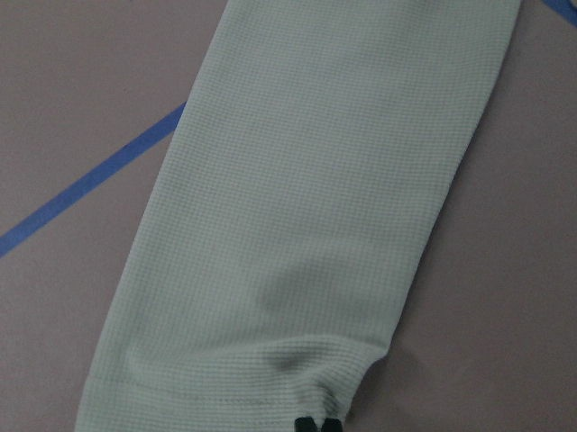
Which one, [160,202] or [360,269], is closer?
[360,269]

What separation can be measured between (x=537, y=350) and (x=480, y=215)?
0.059 metres

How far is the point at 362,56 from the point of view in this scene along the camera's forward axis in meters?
0.211

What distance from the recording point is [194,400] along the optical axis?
17.8 cm

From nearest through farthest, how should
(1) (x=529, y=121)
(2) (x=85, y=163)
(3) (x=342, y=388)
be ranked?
(3) (x=342, y=388)
(1) (x=529, y=121)
(2) (x=85, y=163)

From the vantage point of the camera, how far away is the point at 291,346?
172mm

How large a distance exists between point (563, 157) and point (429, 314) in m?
0.092

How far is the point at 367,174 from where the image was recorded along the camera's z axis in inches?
7.63

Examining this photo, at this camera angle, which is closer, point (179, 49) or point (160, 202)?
point (160, 202)

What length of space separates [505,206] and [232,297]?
0.415 feet

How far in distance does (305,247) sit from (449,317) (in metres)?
0.067

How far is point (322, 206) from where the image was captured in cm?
19.3

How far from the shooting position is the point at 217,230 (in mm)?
197

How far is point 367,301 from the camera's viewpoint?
178 millimetres

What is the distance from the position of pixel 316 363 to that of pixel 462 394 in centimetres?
5.9

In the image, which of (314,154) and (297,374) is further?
(314,154)

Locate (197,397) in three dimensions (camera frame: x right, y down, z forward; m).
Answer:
(-0.039, 0.076, 0.178)

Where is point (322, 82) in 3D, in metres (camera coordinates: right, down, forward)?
(0.017, -0.068, 0.210)

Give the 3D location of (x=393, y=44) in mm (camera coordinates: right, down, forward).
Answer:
(52, -87, 209)

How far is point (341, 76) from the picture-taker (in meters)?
0.209

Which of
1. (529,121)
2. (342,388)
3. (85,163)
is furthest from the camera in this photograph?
(85,163)

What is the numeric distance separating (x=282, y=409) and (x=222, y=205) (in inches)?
3.70

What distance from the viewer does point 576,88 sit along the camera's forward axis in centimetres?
19.2
